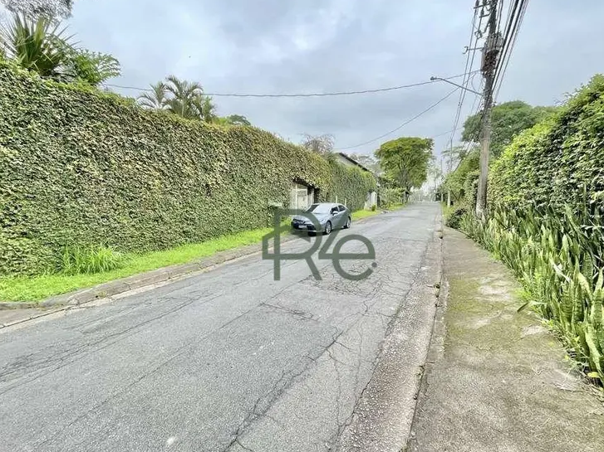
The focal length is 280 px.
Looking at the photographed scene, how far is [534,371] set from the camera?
8.42 ft

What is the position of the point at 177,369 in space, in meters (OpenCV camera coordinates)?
(-1.24, 1.43, 2.76)

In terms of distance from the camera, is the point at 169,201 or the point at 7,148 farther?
the point at 169,201

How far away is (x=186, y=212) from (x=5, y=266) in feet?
13.6

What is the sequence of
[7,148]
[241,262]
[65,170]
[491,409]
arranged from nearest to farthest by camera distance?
[491,409], [7,148], [65,170], [241,262]

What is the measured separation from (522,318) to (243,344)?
356 cm

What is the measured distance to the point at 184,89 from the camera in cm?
1216

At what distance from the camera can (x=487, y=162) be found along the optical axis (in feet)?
31.0

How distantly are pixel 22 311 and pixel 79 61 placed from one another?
19.6 ft

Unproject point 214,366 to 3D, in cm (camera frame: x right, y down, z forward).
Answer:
(-89, 142, 280)

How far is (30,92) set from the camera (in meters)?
5.02

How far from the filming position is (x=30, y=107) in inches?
198

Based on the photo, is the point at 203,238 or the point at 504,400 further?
the point at 203,238

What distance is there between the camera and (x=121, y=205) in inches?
263

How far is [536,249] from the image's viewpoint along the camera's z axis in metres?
4.50

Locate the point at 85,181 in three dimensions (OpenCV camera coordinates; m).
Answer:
(-4.66, -0.97, 5.92)

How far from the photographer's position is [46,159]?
17.3 feet

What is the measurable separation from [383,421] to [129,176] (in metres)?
7.31

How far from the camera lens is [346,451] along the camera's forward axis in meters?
1.90

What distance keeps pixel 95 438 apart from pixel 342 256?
628 centimetres

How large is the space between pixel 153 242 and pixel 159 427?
20.7 ft

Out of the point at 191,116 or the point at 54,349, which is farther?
the point at 191,116

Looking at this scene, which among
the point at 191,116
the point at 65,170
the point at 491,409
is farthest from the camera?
the point at 191,116
